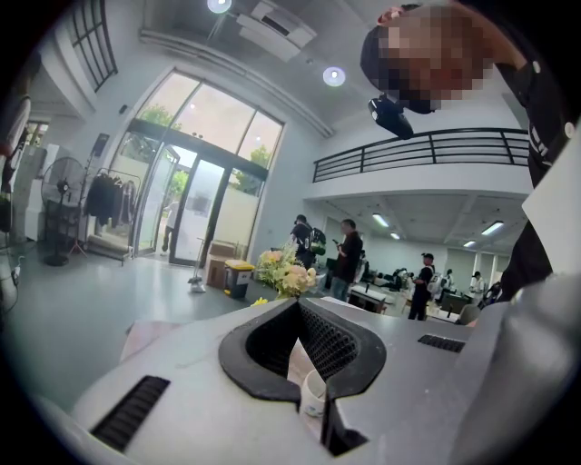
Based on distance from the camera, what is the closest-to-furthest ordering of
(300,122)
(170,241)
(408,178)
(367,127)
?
(408,178)
(170,241)
(367,127)
(300,122)

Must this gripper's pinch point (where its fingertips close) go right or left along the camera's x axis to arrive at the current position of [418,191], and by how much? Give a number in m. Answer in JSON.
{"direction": "right", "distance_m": 1.993}

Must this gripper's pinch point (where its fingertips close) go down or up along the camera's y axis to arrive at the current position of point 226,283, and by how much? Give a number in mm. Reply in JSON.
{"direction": "down", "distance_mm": 783}

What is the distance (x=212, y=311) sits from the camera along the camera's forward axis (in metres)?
1.388

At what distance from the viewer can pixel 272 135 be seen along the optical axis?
3.336 m

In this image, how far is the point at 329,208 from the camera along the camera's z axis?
4511 millimetres

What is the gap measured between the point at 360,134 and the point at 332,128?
3.786 ft

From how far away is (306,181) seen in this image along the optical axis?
3825mm

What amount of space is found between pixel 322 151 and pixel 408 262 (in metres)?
5.861

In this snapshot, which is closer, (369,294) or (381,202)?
(369,294)

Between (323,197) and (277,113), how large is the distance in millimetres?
2703

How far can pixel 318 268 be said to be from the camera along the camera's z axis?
3827mm

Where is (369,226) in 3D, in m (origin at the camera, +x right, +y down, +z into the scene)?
(3.461, -0.221, 5.832)

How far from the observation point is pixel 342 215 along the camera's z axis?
5.030 metres

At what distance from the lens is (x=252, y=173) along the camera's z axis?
3.109m

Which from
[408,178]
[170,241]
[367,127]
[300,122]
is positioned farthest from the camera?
[300,122]

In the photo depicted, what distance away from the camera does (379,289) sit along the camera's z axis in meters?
4.850

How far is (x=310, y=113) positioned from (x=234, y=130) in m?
2.100

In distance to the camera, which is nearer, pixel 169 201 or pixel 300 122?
pixel 169 201

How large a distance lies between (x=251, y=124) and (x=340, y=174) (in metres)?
2.639

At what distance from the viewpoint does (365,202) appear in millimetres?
3528

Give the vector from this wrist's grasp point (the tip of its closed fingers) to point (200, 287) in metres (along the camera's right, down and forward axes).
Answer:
(-1.440, 0.801, 1.653)

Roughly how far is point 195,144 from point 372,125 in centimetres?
408.9

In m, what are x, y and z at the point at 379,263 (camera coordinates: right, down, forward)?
(4.186, 1.593, 6.004)

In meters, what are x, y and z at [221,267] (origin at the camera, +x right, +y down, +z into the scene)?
(-1.226, 0.612, 2.127)

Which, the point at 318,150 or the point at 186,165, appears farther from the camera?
the point at 318,150

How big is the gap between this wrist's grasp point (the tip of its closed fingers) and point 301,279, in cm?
31.1
